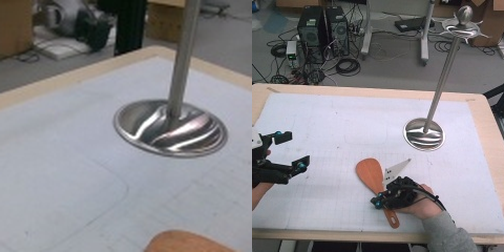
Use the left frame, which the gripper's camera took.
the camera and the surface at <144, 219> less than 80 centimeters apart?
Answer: Yep
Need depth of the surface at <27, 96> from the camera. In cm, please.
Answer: 57.4 centimeters
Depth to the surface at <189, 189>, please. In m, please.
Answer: 0.423 meters
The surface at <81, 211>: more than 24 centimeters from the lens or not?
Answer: Yep
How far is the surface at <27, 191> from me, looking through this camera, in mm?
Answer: 395 millimeters
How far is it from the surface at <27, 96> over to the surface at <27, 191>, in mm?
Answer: 212 millimeters
